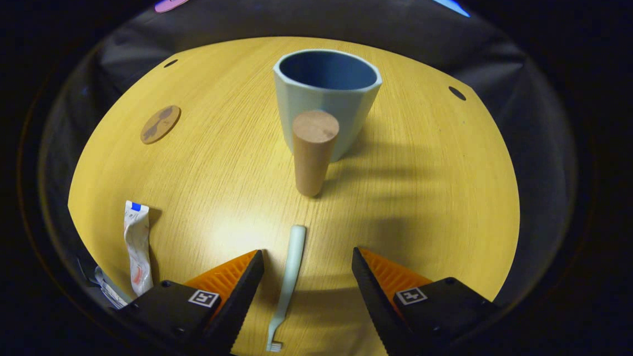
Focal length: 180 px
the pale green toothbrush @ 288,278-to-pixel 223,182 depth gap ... 37 millimetres.
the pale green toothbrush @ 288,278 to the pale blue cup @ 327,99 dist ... 157 millimetres.
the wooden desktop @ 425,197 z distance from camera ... 175 millimetres.
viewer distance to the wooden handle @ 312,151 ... 82 millimetres.
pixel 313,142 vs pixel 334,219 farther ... Pixel 334,219.
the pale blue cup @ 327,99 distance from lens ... 96 millimetres.
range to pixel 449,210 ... 171 millimetres.
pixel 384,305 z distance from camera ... 64 millimetres.
